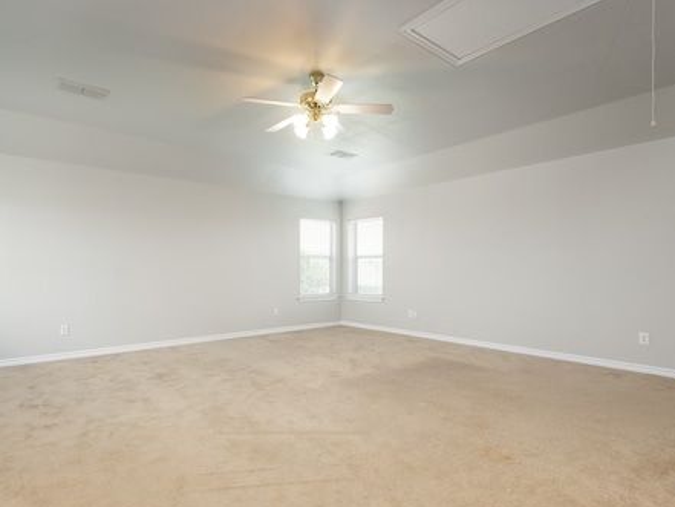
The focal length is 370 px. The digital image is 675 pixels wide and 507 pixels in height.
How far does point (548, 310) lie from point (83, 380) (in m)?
5.41

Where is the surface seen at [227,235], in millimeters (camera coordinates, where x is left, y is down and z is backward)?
(1804, -275, -5887)

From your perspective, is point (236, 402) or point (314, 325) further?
point (314, 325)

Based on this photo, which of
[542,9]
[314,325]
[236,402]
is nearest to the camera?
[542,9]

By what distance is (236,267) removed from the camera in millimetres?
5974

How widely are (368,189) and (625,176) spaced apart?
3.52 m

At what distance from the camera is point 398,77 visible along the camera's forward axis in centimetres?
326

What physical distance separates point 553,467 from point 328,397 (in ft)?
5.44

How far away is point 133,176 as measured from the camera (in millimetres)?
4926

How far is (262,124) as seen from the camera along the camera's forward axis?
416cm

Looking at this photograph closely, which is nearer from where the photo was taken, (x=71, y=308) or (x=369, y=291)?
(x=71, y=308)

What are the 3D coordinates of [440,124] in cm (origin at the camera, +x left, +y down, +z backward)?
(-108, -139, -431)

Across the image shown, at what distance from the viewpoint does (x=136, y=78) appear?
3087 millimetres

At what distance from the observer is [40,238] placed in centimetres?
419

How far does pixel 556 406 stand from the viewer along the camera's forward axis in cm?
311

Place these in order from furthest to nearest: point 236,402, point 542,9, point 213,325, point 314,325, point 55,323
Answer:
point 314,325 → point 213,325 → point 55,323 → point 236,402 → point 542,9

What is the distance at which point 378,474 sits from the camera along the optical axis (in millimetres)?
1971

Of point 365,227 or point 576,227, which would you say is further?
point 365,227

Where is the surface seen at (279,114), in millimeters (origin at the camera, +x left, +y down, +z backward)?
(631, -1423, -3925)

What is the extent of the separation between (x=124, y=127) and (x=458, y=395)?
4.40 metres

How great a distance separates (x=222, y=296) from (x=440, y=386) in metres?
3.62

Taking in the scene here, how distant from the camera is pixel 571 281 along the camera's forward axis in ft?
15.7

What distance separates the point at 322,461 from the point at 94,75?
3.40 meters
